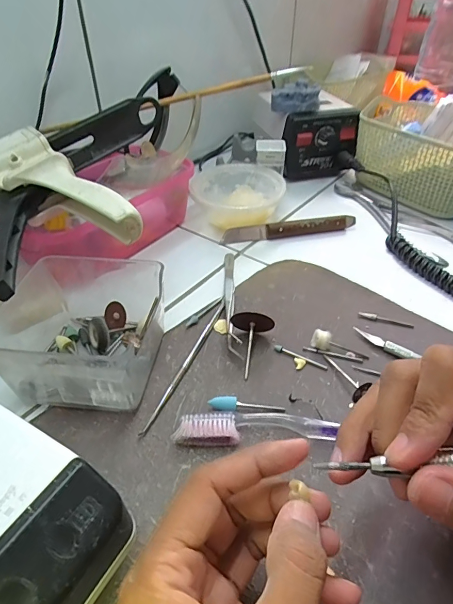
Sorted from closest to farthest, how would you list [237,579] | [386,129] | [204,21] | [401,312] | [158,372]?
[237,579] → [158,372] → [401,312] → [386,129] → [204,21]

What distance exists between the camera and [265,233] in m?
0.435

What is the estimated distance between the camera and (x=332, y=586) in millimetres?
156

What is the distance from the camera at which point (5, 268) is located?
26.8 cm

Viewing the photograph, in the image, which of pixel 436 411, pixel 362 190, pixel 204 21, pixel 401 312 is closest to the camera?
pixel 436 411

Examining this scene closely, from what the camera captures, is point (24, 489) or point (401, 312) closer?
point (24, 489)

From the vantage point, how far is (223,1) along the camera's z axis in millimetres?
543

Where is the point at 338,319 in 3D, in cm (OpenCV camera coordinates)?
(9.3, 1.5, 33.3)

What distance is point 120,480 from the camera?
0.233 metres

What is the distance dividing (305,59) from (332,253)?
46.0 cm

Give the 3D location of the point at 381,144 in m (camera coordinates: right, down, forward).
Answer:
(0.182, -0.185, 0.469)

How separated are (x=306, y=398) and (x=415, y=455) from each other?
12.8 cm

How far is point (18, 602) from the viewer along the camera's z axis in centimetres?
14.3

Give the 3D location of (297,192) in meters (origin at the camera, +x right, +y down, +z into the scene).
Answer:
(0.091, -0.140, 0.513)

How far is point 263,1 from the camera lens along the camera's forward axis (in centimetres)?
85.8

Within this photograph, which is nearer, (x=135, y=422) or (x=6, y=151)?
(x=135, y=422)

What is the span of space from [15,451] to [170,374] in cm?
12.6

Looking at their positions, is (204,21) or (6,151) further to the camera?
(204,21)

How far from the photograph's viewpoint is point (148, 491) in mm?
229

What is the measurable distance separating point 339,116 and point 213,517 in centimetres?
48.1

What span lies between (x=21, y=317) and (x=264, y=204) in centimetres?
25.1

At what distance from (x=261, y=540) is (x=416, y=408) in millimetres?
93

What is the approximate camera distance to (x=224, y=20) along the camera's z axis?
1.873ft
